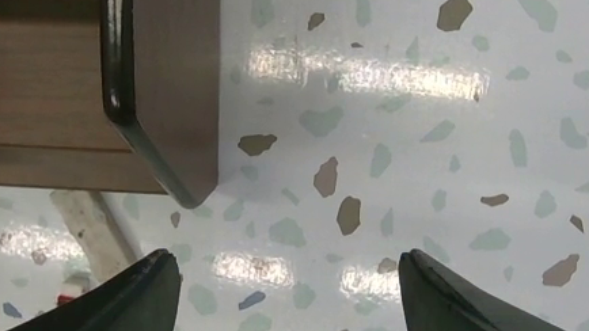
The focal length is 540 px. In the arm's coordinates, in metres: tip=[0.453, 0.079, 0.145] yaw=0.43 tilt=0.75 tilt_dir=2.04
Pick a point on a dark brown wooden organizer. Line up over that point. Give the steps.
Dark brown wooden organizer: at (59, 64)
Where the gripper would land: (299, 196)
Gap right in the image ~ -0.081 m
Gap up in the image ~ 0.058 m
Image right, in the arm's axes = (cos(yaw), sin(yaw)) = (cos(0.43), sin(0.43)) = (0.909, 0.417)
Image up, in the arm's axes = (-sin(yaw), cos(yaw)) = (-0.417, 0.909)
Move = gap right * image right + gap up * image up = -0.081 * (0.909, 0.417) + 0.058 * (-0.417, 0.909) = (-0.098, 0.019) m
Goal = tip + move = (0.453, 0.079) + (-0.098, 0.019) = (0.355, 0.098) m
Length of the move = sqrt((-0.098)**2 + 0.019**2) = 0.100 m
Lined up to begin with (within 0.02 m)? 0.100 >= 0.02, so no
